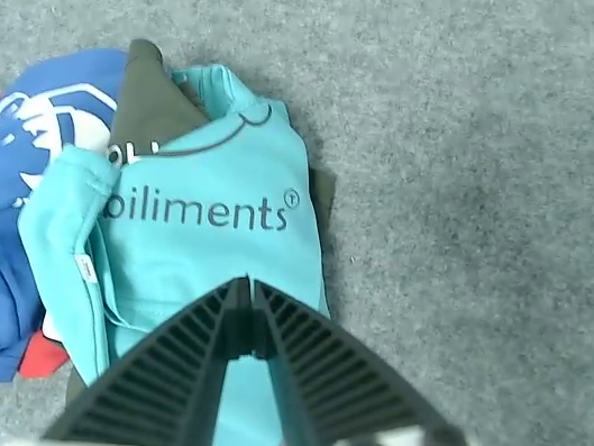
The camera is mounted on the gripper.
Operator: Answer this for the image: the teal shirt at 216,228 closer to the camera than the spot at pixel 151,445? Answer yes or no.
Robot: no
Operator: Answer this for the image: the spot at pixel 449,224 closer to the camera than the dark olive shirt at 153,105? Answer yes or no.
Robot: no
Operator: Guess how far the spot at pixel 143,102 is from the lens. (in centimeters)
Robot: about 27.3 centimeters
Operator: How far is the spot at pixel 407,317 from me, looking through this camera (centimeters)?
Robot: about 31.1 centimeters
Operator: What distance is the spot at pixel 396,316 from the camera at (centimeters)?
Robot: about 31.2 centimeters
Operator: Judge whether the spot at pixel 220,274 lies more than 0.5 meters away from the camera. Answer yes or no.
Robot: no
